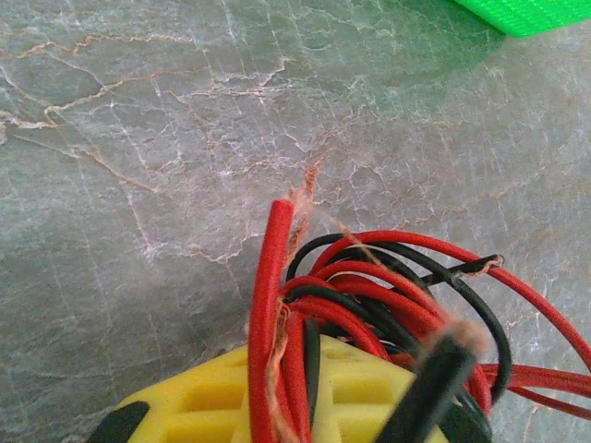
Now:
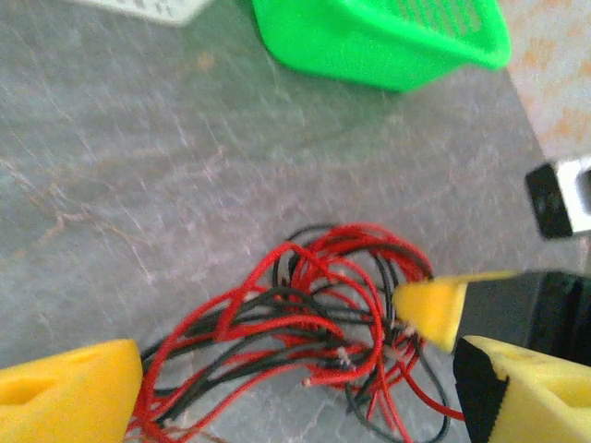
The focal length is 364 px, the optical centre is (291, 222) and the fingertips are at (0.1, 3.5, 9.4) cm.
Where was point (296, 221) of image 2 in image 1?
[369, 189]
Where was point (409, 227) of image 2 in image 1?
[493, 219]
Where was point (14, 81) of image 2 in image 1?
out of view
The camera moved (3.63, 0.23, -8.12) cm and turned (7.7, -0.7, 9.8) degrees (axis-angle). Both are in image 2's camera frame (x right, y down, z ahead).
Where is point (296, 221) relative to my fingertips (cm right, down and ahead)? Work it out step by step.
In image 1: (369, 189)
Lens distortion: small
With the camera's turn undone = (369, 189) rotated by (-7.7, 0.7, -9.8) degrees = (371, 225)
Disparity in x = 371 − 296 = 75 px
Pixels from centre = 371 − 291 = 80 px
Depth = (focal length × move right − pixels from centre × move ahead) ÷ disparity = (364 × 3.63 − 80 × (-8.12)) ÷ 75 = (1321.32 − (-649.6)) ÷ 75 = 1970.92 ÷ 75 = 26.3 cm
Right of the camera = (x − centre x) × depth ÷ focal length = (296 − 291) × 26.3 ÷ 364 = 0.4 cm
Down from the camera = (y − centre y) × depth ÷ focal length = (221 − 222) × 26.3 ÷ 364 = -0.1 cm
From the fingertips = (right, down, depth) − fingertips = (0.4, -0.1, 26.3) − (0.1, 3.5, 9.4) = (0.3, -3.6, 16.9) cm
Is that point where the fingertips would close? no
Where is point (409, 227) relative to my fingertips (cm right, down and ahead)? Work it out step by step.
In image 1: (493, 219)
Lens distortion: small
With the camera's turn undone = (493, 219) rotated by (-7.7, 0.7, -9.8) degrees = (500, 233)
Disparity in x = 500 − 409 = 91 px
Pixels from centre = 500 − 291 = 209 px
Depth = (focal length × move right − pixels from centre × move ahead) ÷ disparity = (364 × 3.63 − 209 × (-8.12)) ÷ 91 = (1321.32 − (-1697.08)) ÷ 91 = 3018.4 ÷ 91 = 33.2 cm
Right of the camera = (x − centre x) × depth ÷ focal length = (409 − 291) × 33.2 ÷ 364 = 10.8 cm
Down from the camera = (y − centre y) × depth ÷ focal length = (227 − 222) × 33.2 ÷ 364 = 0.5 cm
From the fingertips = (right, down, depth) − fingertips = (10.8, 0.5, 33.2) − (0.1, 3.5, 9.4) = (10.7, -3.0, 23.8) cm
Is that point where the fingertips would close? no
